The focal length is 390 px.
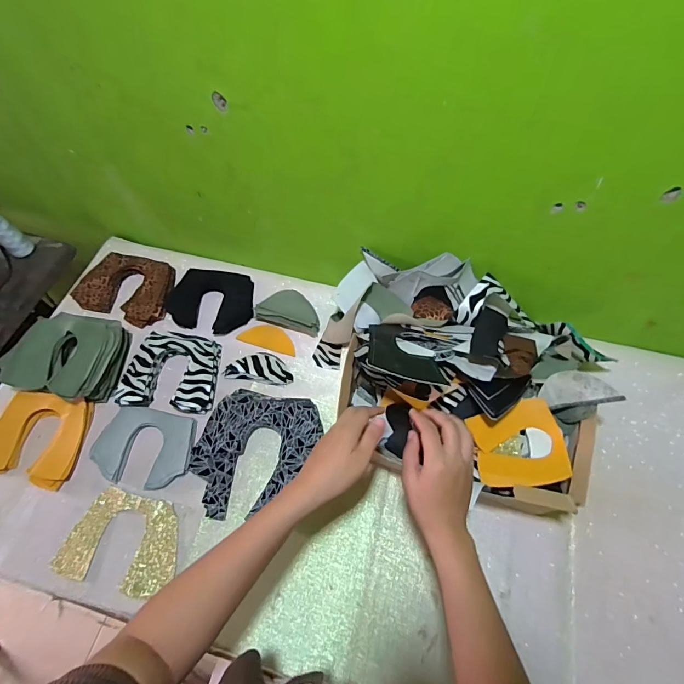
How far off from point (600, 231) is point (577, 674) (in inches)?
22.17

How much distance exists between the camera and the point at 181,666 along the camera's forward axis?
33.3 cm

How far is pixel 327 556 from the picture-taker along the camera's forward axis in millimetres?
550

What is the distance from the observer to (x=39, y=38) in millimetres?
497

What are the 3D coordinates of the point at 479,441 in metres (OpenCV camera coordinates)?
(0.194, 0.140, 0.547)

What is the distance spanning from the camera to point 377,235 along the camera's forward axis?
651mm

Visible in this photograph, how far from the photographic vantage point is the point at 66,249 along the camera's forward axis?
0.834m

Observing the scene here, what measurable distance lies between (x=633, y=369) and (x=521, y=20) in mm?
555

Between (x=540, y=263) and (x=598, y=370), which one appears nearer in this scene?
(x=540, y=263)

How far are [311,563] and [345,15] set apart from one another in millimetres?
658

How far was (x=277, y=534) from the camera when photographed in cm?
38.9

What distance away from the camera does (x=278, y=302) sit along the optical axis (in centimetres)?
71.2

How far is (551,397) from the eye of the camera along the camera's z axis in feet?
1.829

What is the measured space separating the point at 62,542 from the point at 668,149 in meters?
0.908

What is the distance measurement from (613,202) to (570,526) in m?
0.444

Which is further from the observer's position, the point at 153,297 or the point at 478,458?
the point at 153,297

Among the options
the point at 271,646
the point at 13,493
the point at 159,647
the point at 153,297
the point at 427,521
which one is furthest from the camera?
the point at 153,297

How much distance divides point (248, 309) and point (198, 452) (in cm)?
27.2

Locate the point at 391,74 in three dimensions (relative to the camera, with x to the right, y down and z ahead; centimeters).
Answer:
(5.5, -29.9, 43.4)

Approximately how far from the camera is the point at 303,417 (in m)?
0.617

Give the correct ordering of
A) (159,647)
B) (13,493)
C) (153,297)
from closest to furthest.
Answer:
(159,647), (13,493), (153,297)

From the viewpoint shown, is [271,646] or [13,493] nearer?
[271,646]

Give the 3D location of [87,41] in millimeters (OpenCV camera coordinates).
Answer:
(-320, -378, 488)
